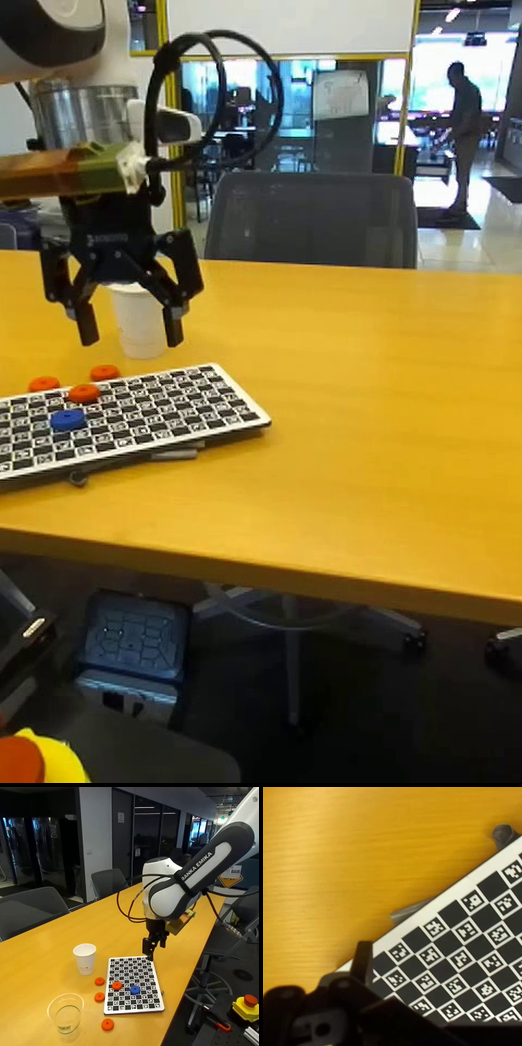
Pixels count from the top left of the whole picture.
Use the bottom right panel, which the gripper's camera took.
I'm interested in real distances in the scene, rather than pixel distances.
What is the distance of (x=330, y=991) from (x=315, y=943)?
21.3cm

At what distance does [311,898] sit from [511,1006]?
21.8 centimetres

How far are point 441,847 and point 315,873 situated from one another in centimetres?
11.9

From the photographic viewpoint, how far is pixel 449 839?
0.886ft

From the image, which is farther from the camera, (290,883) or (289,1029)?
(290,883)

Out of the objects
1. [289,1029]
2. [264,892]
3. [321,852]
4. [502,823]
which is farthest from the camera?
[264,892]

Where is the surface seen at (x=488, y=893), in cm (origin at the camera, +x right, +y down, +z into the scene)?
(8.1, -1.9, 26.2)

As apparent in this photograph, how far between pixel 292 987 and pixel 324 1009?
0.013 metres

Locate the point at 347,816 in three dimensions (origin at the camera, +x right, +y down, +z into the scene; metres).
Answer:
(-0.039, -0.088, 0.276)

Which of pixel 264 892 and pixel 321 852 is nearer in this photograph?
pixel 321 852

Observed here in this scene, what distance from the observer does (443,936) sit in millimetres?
280

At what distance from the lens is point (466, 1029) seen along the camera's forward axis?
0.313 ft

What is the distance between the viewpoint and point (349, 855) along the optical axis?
0.286m

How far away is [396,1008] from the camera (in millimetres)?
94

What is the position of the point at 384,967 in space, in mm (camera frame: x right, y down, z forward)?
(-7, 48, 296)

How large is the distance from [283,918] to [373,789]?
0.500 ft

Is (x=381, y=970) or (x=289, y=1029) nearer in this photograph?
(x=289, y=1029)

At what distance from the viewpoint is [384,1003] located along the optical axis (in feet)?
0.317

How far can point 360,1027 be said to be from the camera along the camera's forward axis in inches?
3.86

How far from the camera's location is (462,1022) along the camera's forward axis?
310 mm

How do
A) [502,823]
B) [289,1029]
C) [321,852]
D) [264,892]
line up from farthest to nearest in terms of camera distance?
[264,892] → [321,852] → [502,823] → [289,1029]

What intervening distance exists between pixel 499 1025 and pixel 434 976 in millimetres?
200

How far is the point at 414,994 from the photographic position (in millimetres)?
304
